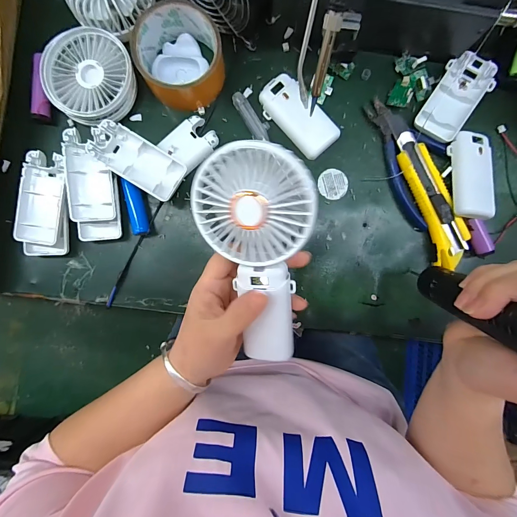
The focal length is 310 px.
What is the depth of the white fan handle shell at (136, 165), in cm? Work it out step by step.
Edge pixels: (91, 129), (179, 185)
Real size parallel to the image plane ≈ 10.8 cm
Size in the image = √((179 − 91)² + (185 − 129)²) = 104 px
Depth = focal length × real size / size in the image = 310 × 10.8 / 104 = 32.2 cm
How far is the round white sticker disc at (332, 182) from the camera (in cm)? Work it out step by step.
Edge pixels: (332, 168), (332, 201)
Real size parallel to the image plane ≈ 3.6 cm
Size in the image = 201 − 168 = 33 px
Depth = focal length × real size / size in the image = 310 × 3.6 / 33 = 33.8 cm
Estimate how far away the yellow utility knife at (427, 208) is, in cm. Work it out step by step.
Edge pixels: (414, 144), (458, 264)
Real size parallel to the image plane ≈ 13.7 cm
Size in the image = √((458 − 414)² + (264 − 144)²) = 128 px
Depth = focal length × real size / size in the image = 310 × 13.7 / 128 = 33.2 cm
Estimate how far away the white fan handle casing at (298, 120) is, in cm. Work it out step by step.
Edge pixels: (267, 83), (325, 149)
Real size parallel to the image plane ≈ 9.6 cm
Size in the image = √((325 − 267)² + (149 − 83)²) = 88 px
Depth = focal length × real size / size in the image = 310 × 9.6 / 88 = 33.8 cm
